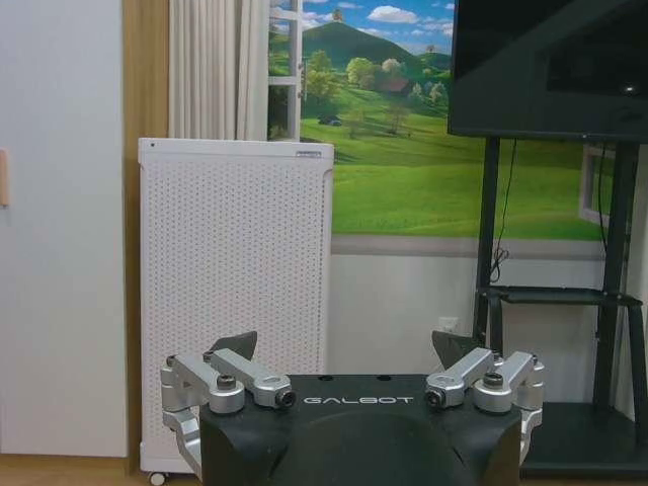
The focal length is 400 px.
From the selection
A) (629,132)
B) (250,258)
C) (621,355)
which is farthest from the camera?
(621,355)

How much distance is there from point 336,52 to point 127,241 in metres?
1.088

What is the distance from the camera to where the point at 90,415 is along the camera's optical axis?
123.3 cm

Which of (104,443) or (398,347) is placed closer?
(104,443)

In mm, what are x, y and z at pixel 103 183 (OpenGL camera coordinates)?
(-650, 188, -1166)

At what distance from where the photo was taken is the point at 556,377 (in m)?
1.724

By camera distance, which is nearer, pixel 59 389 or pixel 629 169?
pixel 59 389

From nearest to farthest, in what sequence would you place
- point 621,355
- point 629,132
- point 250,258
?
1. point 250,258
2. point 629,132
3. point 621,355

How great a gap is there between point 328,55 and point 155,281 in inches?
43.84

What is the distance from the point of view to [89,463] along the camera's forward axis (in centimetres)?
130.4

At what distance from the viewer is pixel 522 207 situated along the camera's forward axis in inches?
65.13

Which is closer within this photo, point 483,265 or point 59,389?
point 59,389

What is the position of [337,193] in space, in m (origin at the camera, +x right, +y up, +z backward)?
(0.051, 0.217, -1.617)

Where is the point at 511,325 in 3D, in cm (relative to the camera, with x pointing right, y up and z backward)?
(80.2, -33.5, -170.4)

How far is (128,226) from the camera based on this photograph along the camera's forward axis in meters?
1.201

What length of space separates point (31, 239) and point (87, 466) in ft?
2.486

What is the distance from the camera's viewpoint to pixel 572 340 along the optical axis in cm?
170.7

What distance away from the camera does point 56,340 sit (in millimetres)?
1212

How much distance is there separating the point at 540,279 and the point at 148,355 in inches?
60.43

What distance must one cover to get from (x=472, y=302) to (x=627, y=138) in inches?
32.13

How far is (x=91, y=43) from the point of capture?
113.3 centimetres

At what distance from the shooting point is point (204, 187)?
1137 mm

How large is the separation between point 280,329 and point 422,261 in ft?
2.511
